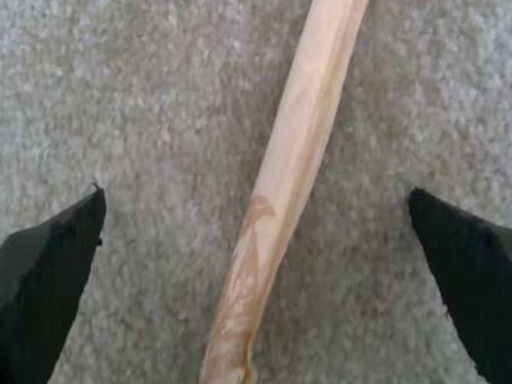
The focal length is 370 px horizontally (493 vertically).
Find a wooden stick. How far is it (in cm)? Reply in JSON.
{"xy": [306, 114], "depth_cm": 11.0}
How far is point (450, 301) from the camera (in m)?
0.101
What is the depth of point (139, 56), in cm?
13.5
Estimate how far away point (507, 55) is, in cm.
12.2
